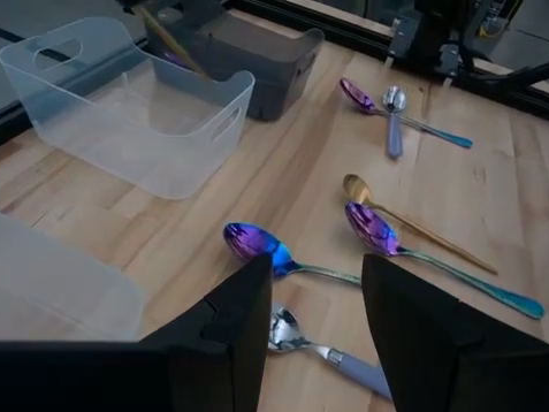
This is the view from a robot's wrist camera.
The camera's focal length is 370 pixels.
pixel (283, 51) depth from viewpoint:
480 mm.
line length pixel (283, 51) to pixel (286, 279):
309 mm.
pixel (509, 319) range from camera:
324 mm.
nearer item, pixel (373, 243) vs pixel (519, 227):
Pixel (373, 243).
